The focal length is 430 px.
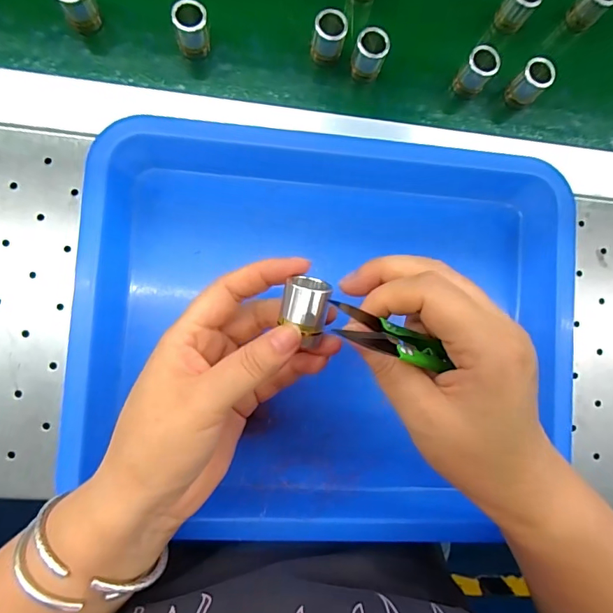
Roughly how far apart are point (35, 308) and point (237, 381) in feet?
0.60

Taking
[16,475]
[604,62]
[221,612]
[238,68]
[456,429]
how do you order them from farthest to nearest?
1. [604,62]
2. [238,68]
3. [16,475]
4. [221,612]
5. [456,429]

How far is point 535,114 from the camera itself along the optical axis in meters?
0.34

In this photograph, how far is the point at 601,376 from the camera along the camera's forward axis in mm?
328

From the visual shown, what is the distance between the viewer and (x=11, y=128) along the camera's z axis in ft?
0.95

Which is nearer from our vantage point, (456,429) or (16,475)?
(456,429)

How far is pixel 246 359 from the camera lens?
0.634 feet

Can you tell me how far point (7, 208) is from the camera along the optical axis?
0.945 feet

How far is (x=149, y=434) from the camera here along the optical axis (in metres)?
0.18

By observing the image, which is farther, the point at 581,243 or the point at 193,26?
the point at 581,243

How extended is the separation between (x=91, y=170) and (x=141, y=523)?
0.670ft

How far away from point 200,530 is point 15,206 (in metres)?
0.24

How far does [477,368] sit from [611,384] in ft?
0.76

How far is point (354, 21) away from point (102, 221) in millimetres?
259

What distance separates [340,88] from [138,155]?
16.6 cm

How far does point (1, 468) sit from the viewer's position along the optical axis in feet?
0.91

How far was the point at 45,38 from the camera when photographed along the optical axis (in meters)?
0.30

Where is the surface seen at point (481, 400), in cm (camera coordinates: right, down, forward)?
(7.0, 3.8, 17.2)

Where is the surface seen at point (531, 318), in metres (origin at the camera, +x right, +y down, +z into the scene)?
(0.163, 0.009, 0.309)

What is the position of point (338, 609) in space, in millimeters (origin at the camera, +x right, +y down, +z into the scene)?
(16, 149, 210)

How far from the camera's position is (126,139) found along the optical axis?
27.1 centimetres

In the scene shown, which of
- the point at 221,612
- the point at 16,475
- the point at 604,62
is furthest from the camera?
the point at 604,62

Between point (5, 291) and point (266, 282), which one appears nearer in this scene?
point (266, 282)
